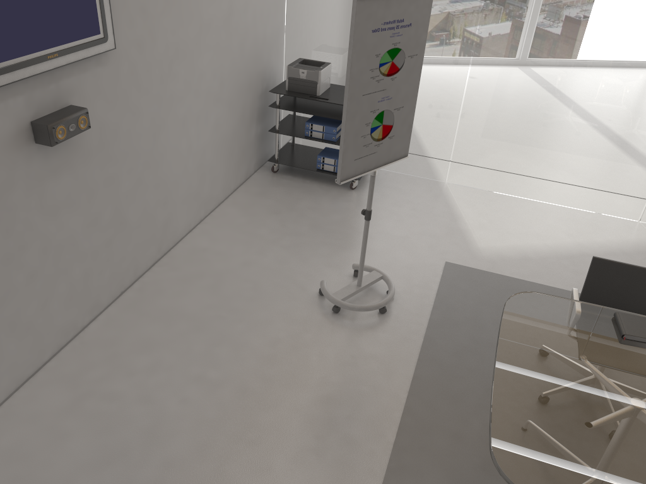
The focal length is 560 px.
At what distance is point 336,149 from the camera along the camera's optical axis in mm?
5725

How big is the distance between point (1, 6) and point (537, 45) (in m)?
4.21

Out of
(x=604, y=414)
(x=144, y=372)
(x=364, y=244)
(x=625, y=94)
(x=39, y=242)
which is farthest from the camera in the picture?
(x=625, y=94)

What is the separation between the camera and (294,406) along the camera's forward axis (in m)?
3.21

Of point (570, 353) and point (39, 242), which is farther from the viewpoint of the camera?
point (39, 242)

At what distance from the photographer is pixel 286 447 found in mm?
2977

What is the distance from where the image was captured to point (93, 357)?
3435 mm

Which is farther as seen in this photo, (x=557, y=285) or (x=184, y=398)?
(x=557, y=285)

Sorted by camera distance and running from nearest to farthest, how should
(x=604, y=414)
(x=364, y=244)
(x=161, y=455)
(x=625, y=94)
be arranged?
1. (x=604, y=414)
2. (x=161, y=455)
3. (x=364, y=244)
4. (x=625, y=94)

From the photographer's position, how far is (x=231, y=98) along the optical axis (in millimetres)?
4900

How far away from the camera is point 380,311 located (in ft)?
13.0

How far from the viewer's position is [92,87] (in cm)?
320

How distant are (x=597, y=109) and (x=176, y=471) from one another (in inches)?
180

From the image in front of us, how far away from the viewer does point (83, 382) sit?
326 centimetres

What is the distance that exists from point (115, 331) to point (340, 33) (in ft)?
11.6

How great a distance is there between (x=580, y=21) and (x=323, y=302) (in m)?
3.27

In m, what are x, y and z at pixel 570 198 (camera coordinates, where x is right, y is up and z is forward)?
(2.45, 0.43, 5.53)

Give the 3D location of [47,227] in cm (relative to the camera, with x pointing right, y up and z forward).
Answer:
(-154, 8, 312)

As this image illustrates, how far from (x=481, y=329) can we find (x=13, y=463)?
2911mm

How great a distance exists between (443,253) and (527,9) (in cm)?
225

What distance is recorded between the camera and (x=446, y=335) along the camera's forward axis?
3818mm

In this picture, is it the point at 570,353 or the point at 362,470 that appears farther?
the point at 362,470

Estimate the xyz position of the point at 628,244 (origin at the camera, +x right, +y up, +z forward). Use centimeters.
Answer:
(274, -3, 503)
